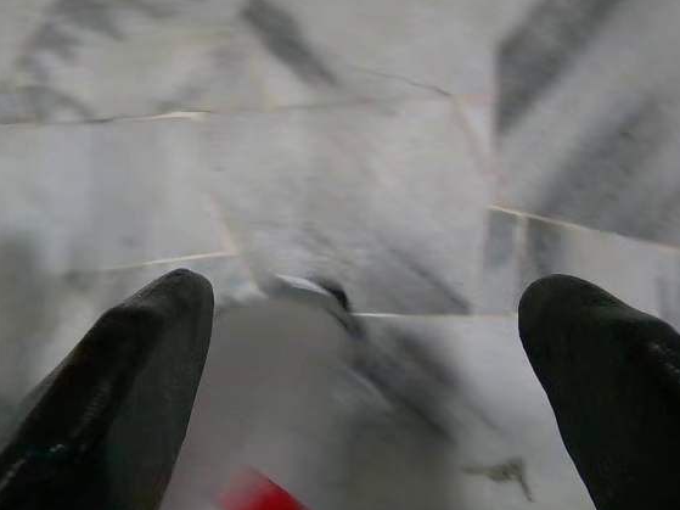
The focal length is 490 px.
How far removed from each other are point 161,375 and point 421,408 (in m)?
0.592

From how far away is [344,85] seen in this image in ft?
2.117

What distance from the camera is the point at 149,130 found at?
2.121 feet

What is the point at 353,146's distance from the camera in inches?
25.19

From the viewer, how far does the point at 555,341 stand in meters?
0.089

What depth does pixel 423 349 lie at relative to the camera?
2.052 feet

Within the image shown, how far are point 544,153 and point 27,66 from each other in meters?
0.707

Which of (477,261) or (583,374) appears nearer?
(583,374)

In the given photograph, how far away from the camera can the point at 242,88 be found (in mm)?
647

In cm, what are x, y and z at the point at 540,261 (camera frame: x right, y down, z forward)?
(25.5, 0.8, 63.2)

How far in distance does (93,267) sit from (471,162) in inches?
20.14

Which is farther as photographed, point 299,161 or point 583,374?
point 299,161

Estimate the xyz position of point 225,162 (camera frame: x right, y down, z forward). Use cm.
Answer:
(-14.9, -12.0, 64.1)

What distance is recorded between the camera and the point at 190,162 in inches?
25.26

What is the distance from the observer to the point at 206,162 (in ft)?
2.104

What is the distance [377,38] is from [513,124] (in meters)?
0.209

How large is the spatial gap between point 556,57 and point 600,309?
668 millimetres

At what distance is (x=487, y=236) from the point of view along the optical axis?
2.078ft

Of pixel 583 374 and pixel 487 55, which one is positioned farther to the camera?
pixel 487 55

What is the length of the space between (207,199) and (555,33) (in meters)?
0.499

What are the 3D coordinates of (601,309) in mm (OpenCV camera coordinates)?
(42, 9, 80)
